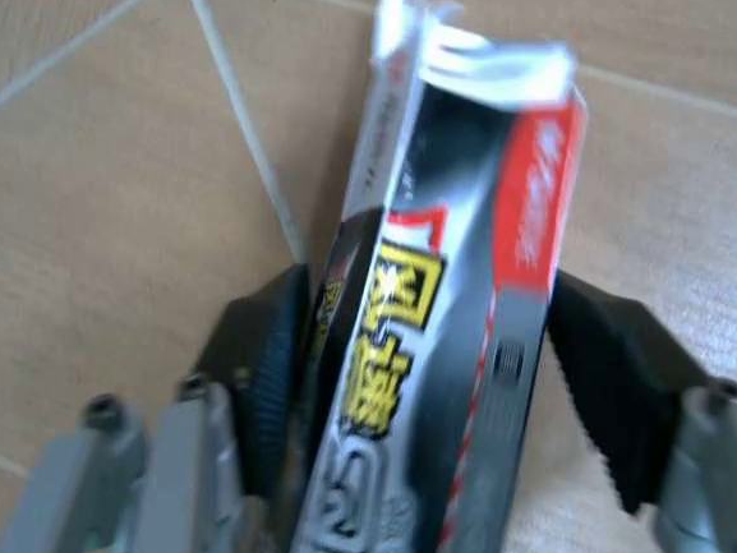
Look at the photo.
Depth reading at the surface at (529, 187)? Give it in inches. 4.3 inches.
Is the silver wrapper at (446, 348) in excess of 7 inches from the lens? No.
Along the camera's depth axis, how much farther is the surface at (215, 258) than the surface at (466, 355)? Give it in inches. 1.4 inches.
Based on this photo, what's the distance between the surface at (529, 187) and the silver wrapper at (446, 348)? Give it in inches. 1.5 inches.
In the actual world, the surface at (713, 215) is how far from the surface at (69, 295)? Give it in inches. 8.5 inches.
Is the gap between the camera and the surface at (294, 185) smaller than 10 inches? Yes.
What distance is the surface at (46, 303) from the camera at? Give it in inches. 5.7 inches.
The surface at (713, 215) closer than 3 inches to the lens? No.
